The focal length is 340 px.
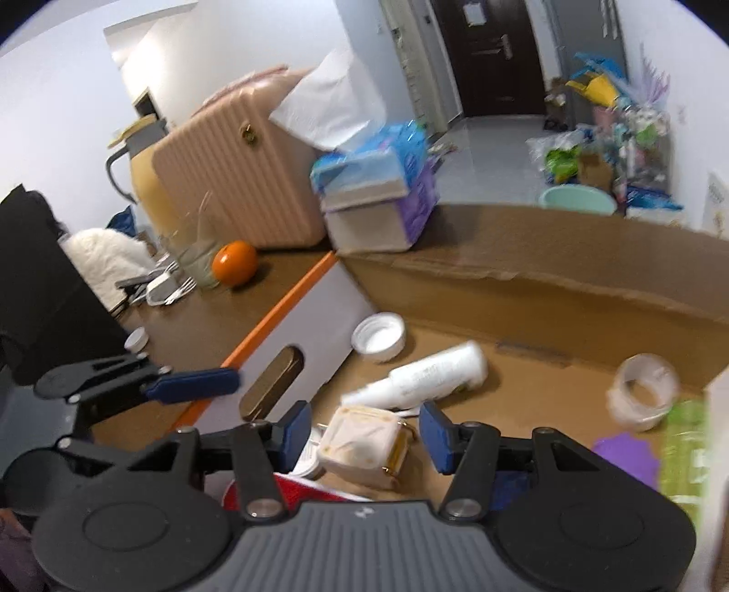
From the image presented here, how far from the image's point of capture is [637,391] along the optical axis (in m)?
0.171

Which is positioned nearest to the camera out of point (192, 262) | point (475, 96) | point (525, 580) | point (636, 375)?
point (525, 580)

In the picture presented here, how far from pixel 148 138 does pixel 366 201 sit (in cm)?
50.1

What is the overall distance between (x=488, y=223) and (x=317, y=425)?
0.295 metres

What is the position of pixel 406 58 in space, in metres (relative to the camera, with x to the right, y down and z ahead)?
(0.407, -2.697, 2.555)

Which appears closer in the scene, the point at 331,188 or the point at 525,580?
the point at 525,580

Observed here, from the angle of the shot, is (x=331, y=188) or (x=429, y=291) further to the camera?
(x=331, y=188)

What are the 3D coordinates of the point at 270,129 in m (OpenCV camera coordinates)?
(-0.104, -0.218, 0.313)

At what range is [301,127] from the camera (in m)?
0.308

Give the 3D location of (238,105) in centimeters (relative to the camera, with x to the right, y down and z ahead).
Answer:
(-14.1, -24.9, 29.8)

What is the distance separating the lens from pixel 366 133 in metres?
0.319

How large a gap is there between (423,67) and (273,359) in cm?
390.7

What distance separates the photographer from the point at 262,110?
298 mm

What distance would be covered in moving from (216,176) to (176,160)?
0.088m

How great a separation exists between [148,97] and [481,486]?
4930 millimetres

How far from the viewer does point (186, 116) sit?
113.23 inches

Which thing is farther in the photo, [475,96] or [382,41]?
[475,96]

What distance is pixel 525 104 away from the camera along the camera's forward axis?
3166mm

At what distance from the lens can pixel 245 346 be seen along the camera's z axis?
0.218 meters

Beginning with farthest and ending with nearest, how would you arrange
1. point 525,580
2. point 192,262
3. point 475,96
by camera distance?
point 475,96
point 192,262
point 525,580

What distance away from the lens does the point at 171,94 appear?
269.0 centimetres

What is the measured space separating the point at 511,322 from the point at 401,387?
0.089 m

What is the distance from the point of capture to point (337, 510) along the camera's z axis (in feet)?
0.184
